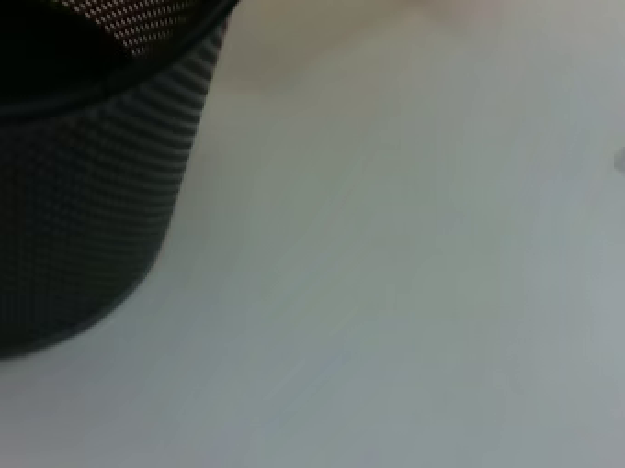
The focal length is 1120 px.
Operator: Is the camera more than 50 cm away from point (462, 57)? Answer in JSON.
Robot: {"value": false}
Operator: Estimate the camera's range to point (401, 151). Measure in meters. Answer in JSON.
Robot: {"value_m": 0.26}
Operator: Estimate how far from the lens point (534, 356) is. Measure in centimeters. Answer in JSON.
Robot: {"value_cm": 24}
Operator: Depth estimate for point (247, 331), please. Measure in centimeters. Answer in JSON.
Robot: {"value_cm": 23}
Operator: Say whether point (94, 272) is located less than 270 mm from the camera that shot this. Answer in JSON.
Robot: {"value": true}
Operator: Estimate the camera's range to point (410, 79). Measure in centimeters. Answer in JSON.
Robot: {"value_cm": 27}
